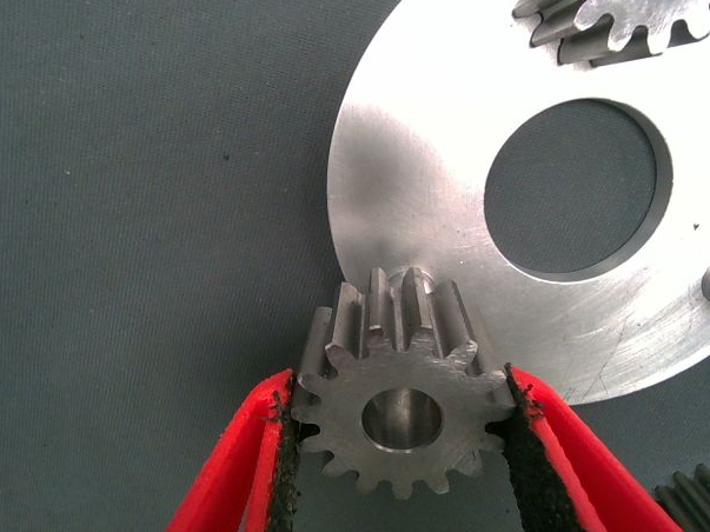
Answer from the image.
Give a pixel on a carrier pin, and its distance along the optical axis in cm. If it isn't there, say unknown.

(415, 274), 10.0 cm

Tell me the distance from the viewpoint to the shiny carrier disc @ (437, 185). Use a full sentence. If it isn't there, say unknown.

The image puts the shiny carrier disc @ (437, 185) at a depth of 12.4 cm.

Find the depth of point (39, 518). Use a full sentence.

The distance from the camera to point (39, 518) comes out to 17.7 cm.

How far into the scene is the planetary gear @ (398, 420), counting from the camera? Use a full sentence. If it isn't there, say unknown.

The estimated depth of the planetary gear @ (398, 420) from the camera is 9.3 cm.

